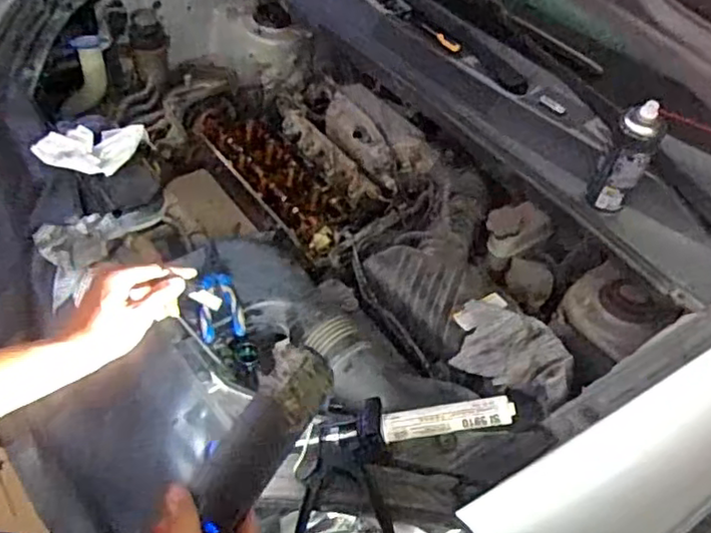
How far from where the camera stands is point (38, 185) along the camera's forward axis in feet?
3.70

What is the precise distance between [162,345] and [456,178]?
66.9cm

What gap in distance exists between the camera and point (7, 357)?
649 mm

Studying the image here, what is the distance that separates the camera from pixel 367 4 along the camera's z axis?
138.8 cm

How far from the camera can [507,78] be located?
3.867ft

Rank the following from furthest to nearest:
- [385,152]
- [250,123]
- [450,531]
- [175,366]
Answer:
[250,123], [385,152], [175,366], [450,531]

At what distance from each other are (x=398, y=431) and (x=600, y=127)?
2.198 feet

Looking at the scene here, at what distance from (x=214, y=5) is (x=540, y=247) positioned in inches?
42.81

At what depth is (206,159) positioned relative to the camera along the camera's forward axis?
1487 mm

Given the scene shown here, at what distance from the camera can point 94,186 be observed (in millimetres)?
1118

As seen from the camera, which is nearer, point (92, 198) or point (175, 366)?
point (175, 366)

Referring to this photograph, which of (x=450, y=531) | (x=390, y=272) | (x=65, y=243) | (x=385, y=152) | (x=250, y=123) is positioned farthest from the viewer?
(x=250, y=123)

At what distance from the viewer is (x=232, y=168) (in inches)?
56.80

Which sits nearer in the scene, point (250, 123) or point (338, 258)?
point (338, 258)

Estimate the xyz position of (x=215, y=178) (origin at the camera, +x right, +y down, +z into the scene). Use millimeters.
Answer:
(-316, -198, 1474)

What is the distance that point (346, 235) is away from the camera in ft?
3.88

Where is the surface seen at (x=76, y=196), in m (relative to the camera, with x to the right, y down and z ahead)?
(-0.474, -0.118, 1.112)

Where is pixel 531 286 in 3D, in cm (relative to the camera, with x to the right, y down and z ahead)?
(31.4, 3.5, 116.4)

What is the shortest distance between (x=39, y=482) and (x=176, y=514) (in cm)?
49.1

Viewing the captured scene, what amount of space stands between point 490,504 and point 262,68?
1.34 meters

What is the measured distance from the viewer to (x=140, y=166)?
1.17 meters

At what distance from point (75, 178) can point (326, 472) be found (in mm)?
703

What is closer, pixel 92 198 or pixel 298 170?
pixel 92 198
